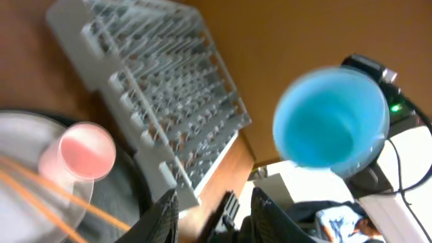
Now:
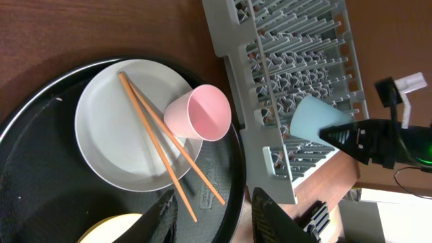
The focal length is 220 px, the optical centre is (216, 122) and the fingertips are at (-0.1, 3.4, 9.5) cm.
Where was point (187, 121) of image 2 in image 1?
[65, 167]
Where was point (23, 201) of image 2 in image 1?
out of view
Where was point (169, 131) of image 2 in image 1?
[49, 182]
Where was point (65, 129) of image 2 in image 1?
out of view
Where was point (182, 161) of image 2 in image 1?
[75, 207]
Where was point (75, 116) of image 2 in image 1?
out of view
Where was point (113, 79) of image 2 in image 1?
out of view
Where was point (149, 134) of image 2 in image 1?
[24, 195]
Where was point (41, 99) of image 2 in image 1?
out of view
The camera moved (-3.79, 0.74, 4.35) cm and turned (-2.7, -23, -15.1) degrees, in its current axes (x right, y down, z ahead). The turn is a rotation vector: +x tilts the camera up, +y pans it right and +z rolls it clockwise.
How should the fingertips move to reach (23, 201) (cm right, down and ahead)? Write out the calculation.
Match in image 1: out of view, so can't triangulate
Depth ≈ 23.4 cm
Right of the camera ≈ -20.8 cm
Down from the camera ≈ 8.6 cm
From the fingertips = (right, down, depth) - fingertips = (-20.8, 8.6, 23.4) - (-0.1, 3.4, 9.5) = (-20.7, 5.2, 13.9) cm
Would closing now pinch that exact spot? no
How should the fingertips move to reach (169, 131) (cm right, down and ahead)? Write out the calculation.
Match in image 1: (49, 182)
Lens distortion: small, but the shift is too small to rely on once the turn is undone
Depth ≈ 34.0 cm
Right of the camera = (x - centre x) * depth / focal length = (169 - 216) * 34.0 / 220 = -7.3 cm
Down from the camera = (y - centre y) * depth / focal length = (131 - 122) * 34.0 / 220 = 1.4 cm
From the fingertips = (right, down, depth) - fingertips = (-7.3, 1.4, 34.0) - (-0.1, 3.4, 9.5) = (-7.2, -2.0, 24.5) cm
Would closing now pinch that exact spot? no
